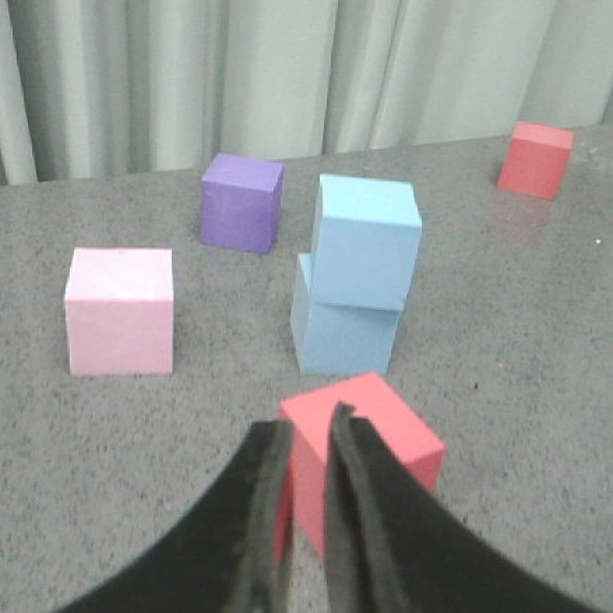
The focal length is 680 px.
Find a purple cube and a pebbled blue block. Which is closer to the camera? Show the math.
Purple cube: pixel (242, 187), depth ≈ 55.1 cm
Pebbled blue block: pixel (369, 226), depth ≈ 39.3 cm
Compare the depths: 39.3 < 55.1
Closer to the camera: pebbled blue block
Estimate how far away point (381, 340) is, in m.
0.449
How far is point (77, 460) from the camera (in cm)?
37.8
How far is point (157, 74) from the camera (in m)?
0.664
